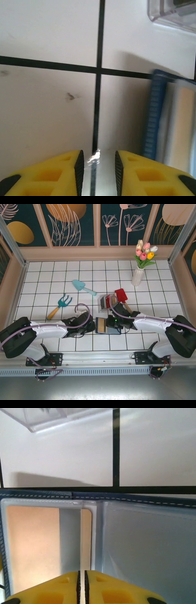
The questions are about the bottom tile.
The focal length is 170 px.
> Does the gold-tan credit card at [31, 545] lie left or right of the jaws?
Pretty sure it's left.
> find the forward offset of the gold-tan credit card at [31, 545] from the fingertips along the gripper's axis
0.022 metres more.
